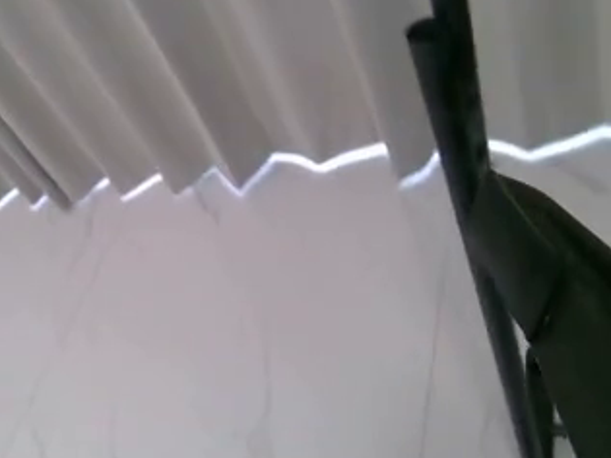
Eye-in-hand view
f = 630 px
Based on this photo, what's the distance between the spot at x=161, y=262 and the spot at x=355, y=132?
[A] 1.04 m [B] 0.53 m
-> B
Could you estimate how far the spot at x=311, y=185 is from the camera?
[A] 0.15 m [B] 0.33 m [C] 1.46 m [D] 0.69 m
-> C
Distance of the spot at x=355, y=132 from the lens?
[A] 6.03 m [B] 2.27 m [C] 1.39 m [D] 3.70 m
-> C
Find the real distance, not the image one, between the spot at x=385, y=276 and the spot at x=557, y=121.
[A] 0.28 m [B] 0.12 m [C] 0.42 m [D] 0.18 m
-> C
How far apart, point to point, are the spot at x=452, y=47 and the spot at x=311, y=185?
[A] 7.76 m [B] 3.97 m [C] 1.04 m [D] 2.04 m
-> C
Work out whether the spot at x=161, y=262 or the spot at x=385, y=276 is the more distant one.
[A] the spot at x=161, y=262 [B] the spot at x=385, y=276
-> A
